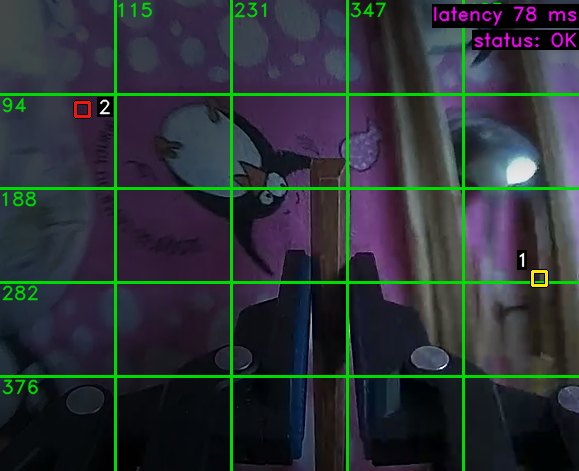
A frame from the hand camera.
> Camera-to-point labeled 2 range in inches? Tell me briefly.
Around 6.2 inches.
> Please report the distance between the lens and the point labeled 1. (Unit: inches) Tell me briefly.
The point labeled 1 sits about 5.9 inches away.
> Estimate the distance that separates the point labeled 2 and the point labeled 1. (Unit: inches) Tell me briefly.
Close to 6.8 inches.
